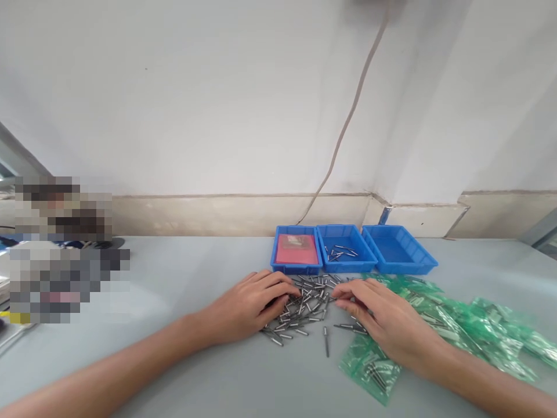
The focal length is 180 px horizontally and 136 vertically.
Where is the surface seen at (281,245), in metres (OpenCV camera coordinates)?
(0.008, 0.102, 0.386)

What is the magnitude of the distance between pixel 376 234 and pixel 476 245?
0.27 meters

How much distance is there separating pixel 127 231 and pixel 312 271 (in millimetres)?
610

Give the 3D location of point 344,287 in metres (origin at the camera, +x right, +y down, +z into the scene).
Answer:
(0.096, 0.149, 0.261)

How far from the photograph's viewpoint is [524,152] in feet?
1.30

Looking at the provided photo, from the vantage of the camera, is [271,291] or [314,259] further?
[314,259]

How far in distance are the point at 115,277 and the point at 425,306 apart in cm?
59.3

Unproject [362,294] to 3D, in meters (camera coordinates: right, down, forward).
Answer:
(0.111, 0.148, 0.237)

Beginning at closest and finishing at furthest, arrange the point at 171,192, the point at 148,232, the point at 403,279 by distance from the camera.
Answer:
1. the point at 403,279
2. the point at 171,192
3. the point at 148,232

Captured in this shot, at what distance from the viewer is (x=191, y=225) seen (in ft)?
1.87

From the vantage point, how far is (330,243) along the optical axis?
454 mm

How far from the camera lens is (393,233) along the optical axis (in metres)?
0.44

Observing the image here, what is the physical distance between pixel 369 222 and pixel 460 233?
13.86 inches

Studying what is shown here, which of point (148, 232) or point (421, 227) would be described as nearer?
point (421, 227)

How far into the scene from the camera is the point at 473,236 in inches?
22.67

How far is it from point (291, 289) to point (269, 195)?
30.5cm

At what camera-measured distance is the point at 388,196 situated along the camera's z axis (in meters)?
0.42

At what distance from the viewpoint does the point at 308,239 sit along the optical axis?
41.2 cm

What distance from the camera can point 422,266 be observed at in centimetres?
31.9

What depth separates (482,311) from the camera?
279mm

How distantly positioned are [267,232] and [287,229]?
114 millimetres

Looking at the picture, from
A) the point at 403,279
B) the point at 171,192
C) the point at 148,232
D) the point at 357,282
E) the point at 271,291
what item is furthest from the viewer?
the point at 148,232

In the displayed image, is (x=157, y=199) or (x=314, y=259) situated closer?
(x=314, y=259)
